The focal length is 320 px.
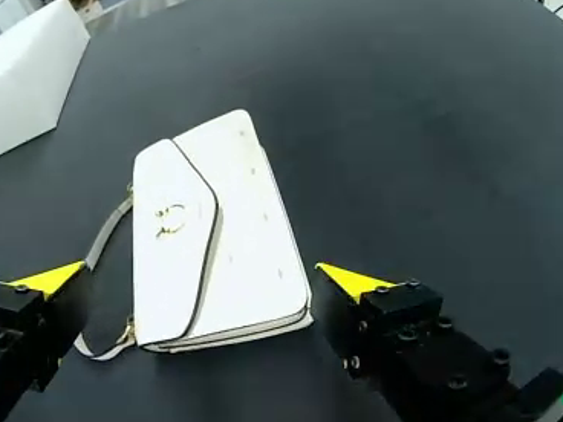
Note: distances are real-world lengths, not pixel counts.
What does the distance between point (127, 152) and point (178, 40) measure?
281mm

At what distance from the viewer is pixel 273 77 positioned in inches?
16.45

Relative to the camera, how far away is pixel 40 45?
1.414ft

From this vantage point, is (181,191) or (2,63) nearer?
(181,191)

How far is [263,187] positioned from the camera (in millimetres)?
265

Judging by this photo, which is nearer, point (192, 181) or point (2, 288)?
point (2, 288)

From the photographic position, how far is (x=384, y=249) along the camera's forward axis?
0.28m

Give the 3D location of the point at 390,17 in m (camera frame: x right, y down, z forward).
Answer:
(0.204, -0.305, 0.453)

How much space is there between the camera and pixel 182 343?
22.0 cm

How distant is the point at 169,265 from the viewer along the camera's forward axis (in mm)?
241

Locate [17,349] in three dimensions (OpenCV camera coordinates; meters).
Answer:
(-0.057, 0.037, 0.052)

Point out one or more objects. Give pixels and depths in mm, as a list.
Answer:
- bag (210,237): 246 mm

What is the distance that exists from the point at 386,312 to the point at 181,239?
204mm

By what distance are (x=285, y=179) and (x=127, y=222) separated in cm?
18.0

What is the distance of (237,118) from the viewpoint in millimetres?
307

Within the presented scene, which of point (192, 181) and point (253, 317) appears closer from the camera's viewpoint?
point (253, 317)

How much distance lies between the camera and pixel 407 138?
13.09 inches

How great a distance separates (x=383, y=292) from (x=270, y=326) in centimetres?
13.9
